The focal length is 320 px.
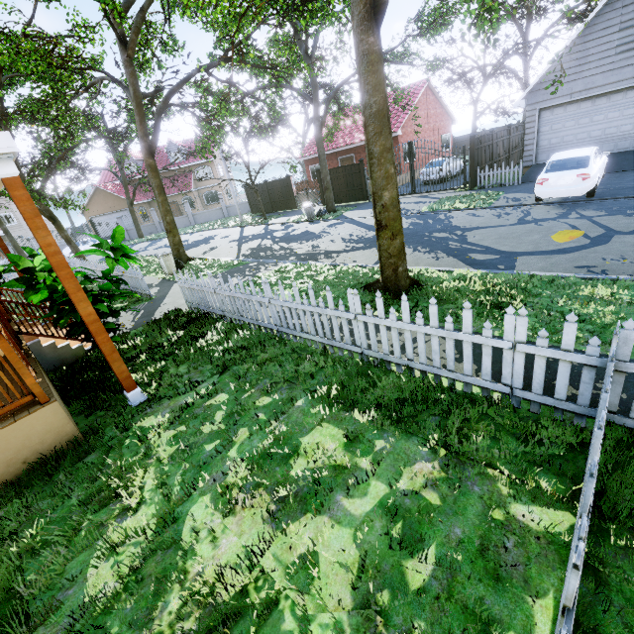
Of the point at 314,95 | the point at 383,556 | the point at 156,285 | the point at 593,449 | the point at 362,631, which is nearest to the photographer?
the point at 593,449

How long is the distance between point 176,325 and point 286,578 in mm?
6493

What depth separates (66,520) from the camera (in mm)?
3297

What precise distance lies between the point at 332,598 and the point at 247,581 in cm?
63

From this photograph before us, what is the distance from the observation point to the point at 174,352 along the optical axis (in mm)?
6453

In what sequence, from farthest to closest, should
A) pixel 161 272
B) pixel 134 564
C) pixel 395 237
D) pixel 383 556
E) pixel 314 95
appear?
pixel 314 95 > pixel 161 272 > pixel 395 237 > pixel 134 564 > pixel 383 556

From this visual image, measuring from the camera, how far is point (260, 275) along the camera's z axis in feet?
34.9

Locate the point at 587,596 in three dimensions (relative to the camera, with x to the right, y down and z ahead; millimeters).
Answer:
(1697, 1753, 1985)

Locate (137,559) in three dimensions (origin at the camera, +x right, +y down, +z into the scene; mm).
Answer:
(-1580, 2128, 2785)

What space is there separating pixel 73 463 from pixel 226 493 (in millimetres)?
2377

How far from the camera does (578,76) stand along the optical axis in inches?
543

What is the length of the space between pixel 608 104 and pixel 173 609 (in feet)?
69.0

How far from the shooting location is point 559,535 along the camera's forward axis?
7.55 feet

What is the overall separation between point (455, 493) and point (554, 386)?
6.48 ft

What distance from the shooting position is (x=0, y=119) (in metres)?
16.7

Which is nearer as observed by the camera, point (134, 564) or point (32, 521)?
point (134, 564)

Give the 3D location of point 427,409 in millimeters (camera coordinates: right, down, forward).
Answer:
(1307, 1096, 3750)

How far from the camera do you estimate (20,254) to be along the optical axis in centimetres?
3142

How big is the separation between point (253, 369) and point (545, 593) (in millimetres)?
4109

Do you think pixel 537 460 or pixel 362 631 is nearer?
pixel 362 631

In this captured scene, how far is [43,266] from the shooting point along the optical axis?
20.2ft

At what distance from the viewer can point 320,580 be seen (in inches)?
93.0

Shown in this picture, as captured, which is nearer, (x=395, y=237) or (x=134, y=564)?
(x=134, y=564)
